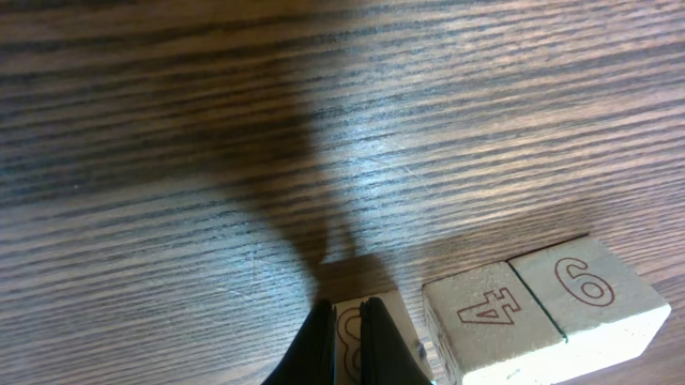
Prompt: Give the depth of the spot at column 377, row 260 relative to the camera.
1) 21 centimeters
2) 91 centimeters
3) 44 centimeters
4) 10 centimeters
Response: 4)

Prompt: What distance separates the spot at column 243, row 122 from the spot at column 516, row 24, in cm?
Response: 6 centimeters.

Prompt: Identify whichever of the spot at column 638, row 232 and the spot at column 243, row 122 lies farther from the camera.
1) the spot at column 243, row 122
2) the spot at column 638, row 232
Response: 2)

